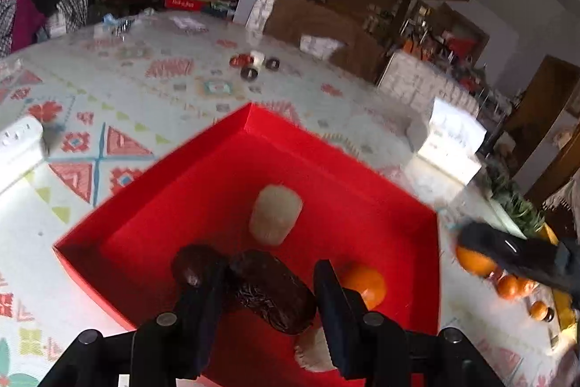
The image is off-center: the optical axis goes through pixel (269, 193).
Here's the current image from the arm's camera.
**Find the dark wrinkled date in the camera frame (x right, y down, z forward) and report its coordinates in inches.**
(0.0, 1.6, 4.1)

